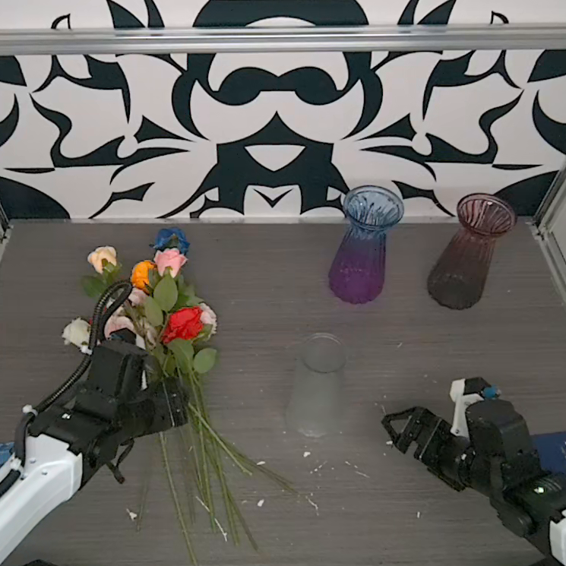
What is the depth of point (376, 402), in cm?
97.3
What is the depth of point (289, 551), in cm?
82.3
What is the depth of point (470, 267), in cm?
103.2
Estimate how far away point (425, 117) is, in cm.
110.8
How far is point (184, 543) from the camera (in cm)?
82.5
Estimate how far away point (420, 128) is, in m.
1.123
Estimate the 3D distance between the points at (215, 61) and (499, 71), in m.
0.509
